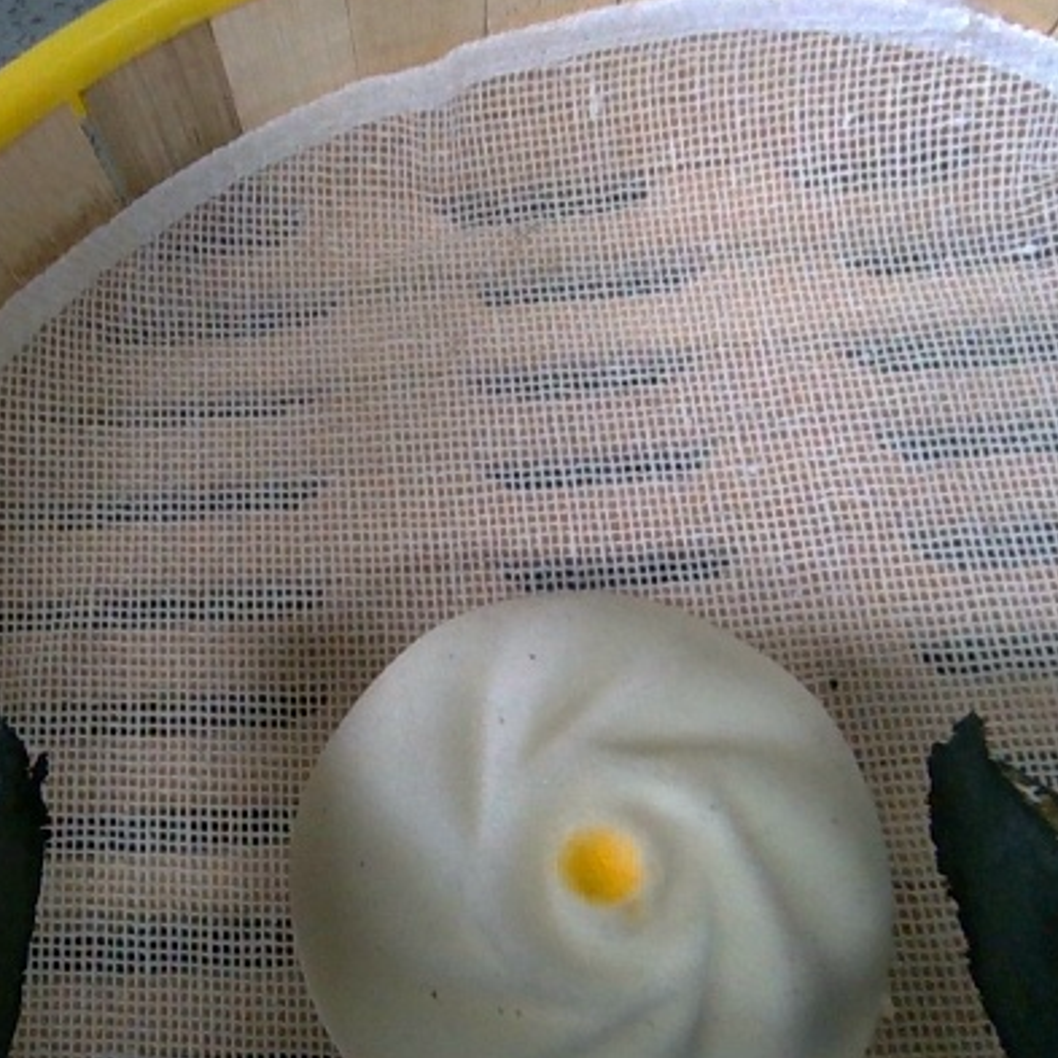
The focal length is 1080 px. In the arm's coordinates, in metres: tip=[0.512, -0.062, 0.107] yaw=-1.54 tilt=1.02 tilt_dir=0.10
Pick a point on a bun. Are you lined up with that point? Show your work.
Bun: at (577, 911)
Where the gripper would land if lowered straight down: (466, 788)
Error right in the picture ≈ 0.009 m
Error up in the picture ≈ -0.013 m
Picture right, in the arm's axes = (cos(yaw), sin(yaw)) = (cos(-1.54), sin(-1.54)) = (0.031, -1.000)
Picture up, in the arm's axes = (-sin(yaw), cos(yaw)) = (1.000, 0.031)
Move = error right * picture right + error up * picture up = 0.009 * (0.031, -1.000) + (-0.013) * (1.000, 0.031) = (-0.013, -0.009) m
New position = tip + move = (0.512, -0.062) + (-0.013, -0.009) = (0.499, -0.071) m
Distance to move = sqrt((-0.013)^2 + (-0.009)^2) = 0.016 m
Lined up (within 0.02 m)? 0.016 < 0.02, so yes
